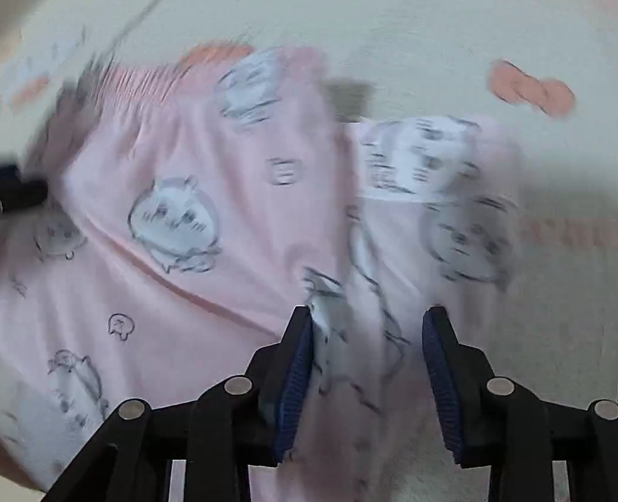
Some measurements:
Distance from camera to pixel (330,447): does it exceed 20 cm? Yes or no?
No

In this picture, how far from the camera is pixel (334,459) (centimeters)? Tell me briefly.
Around 11.4 cm.

Measure the straight-line distance from pixel (224,407) to pixel (344,212). In centimeters, please. Tell me briefly.
Somewhere around 8.2 cm.

Would you say pixel (120,445) sits under 4.8 cm away from the camera? Yes or no?
No

Depth to pixel (344,212), please. In centimeters, please. Tell me briefly.
Approximately 13.3 cm.

Tell me how far into the scene pixel (462,323) sits, measured from the camera. In centimeters, please. Tell me briefly.
About 12.0 cm from the camera.

